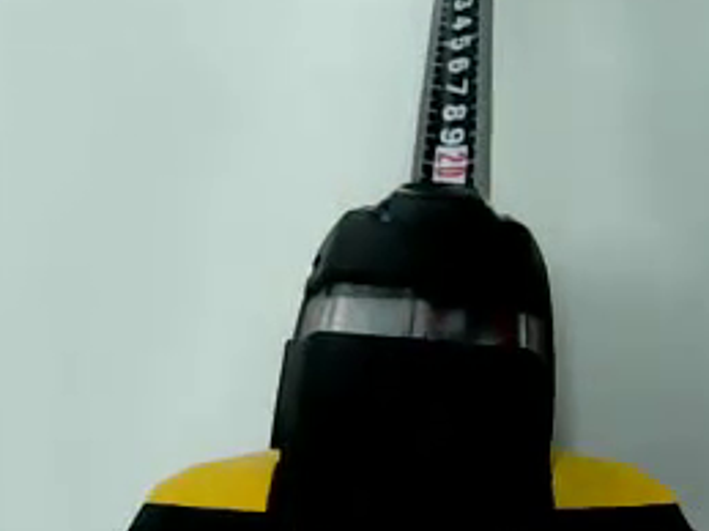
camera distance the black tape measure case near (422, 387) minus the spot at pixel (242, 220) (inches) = -4.2
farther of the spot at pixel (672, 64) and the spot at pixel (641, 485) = spot at pixel (672, 64)
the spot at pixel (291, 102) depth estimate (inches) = 7.9
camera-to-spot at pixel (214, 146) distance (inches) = 7.8
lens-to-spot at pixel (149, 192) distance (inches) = 7.7
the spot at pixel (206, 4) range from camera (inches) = 8.7
